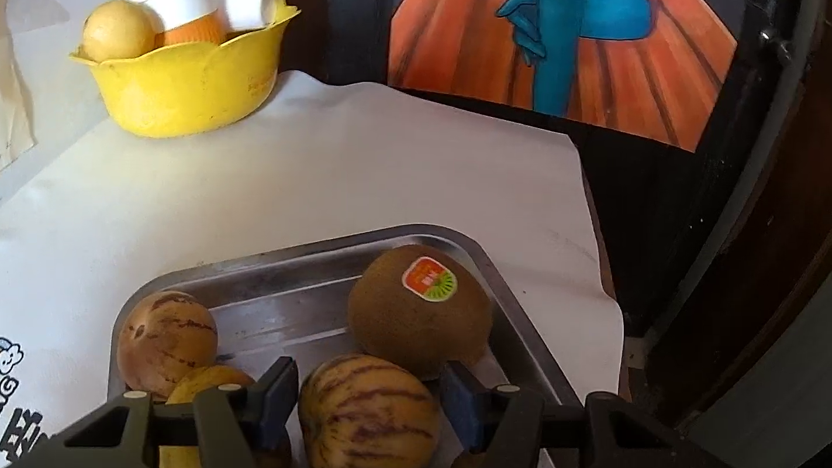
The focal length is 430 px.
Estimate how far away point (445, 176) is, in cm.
32.9
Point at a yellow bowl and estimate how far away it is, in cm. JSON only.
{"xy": [180, 89], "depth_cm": 29.8}
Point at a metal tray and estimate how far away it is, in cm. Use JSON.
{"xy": [275, 303], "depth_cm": 22.7}
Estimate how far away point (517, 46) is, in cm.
58.8
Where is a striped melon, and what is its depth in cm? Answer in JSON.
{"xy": [369, 420], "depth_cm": 12.7}
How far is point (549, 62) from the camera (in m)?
0.59
